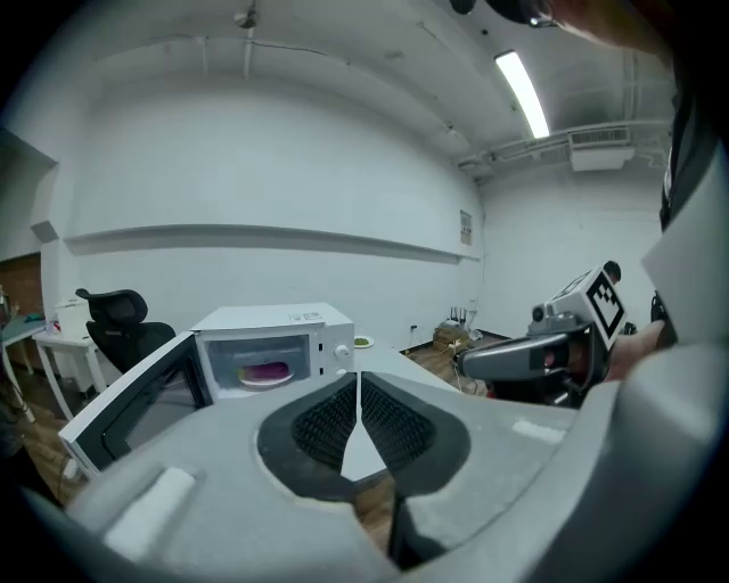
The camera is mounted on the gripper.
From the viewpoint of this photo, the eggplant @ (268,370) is forty-seven centimetres away.
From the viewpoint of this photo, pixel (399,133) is one hundred seventy-three centimetres away.
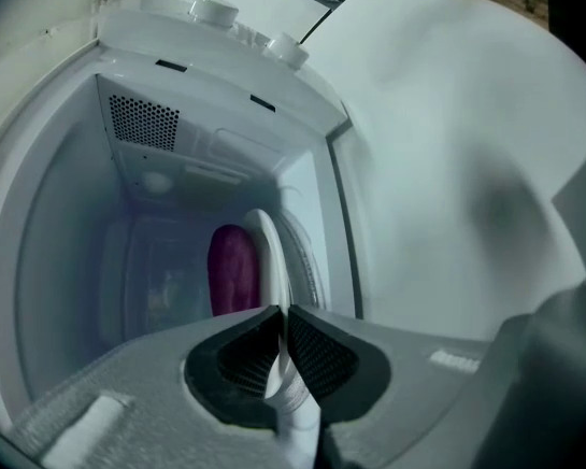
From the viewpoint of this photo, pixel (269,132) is twelve centimetres away.
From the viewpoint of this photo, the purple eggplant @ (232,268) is twelve centimetres away.
